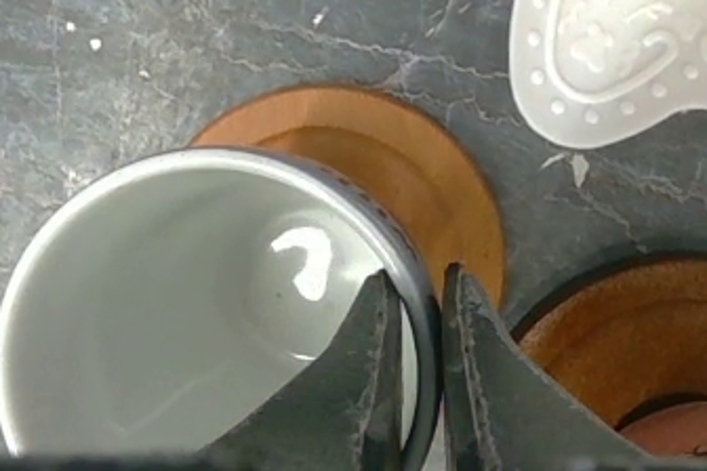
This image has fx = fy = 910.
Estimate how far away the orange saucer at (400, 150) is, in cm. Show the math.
Physical span ≈ 7.2 cm
Opposite edges: (254, 97), (505, 243)
Apparent span = √((505 - 254)² + (243 - 97)²) = 290 px
Depth = focal length × physical span / apparent span = 910 × 7.2 / 290 = 22.6 cm
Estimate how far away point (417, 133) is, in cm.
22.4
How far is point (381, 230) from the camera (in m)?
0.14
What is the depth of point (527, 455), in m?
0.08
